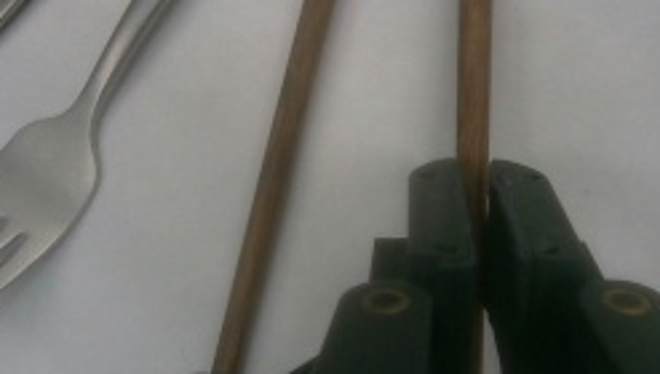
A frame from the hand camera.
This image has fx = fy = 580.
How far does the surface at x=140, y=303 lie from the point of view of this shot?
13.6 centimeters
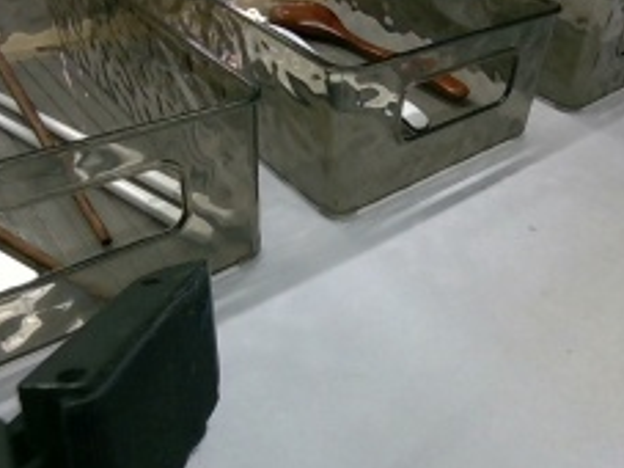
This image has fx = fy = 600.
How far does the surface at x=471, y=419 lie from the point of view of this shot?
20.2 centimeters
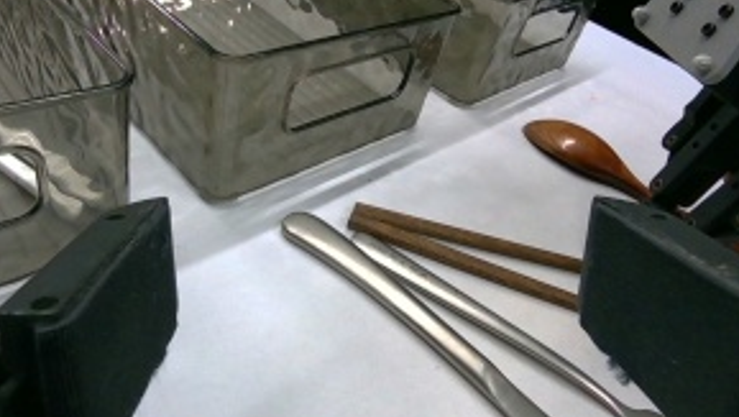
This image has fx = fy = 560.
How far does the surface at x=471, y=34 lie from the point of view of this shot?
34.7 centimeters
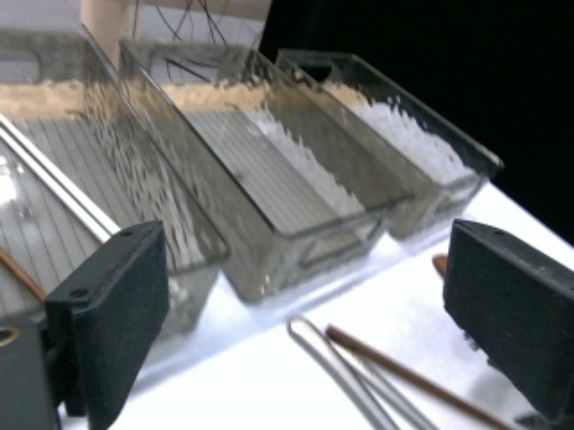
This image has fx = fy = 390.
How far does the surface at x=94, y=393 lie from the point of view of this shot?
6.6 centimeters
